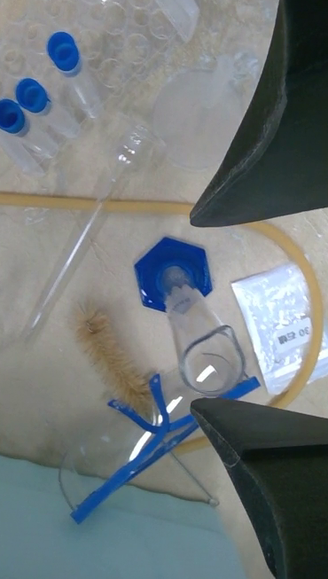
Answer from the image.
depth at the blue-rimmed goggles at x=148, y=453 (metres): 0.248
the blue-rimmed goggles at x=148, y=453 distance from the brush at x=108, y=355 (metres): 0.071
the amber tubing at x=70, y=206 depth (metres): 0.263
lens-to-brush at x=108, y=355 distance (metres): 0.264
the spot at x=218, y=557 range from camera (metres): 0.249
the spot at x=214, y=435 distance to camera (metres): 0.111
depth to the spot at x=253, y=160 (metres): 0.086
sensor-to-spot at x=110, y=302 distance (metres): 0.280
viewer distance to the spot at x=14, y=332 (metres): 0.282
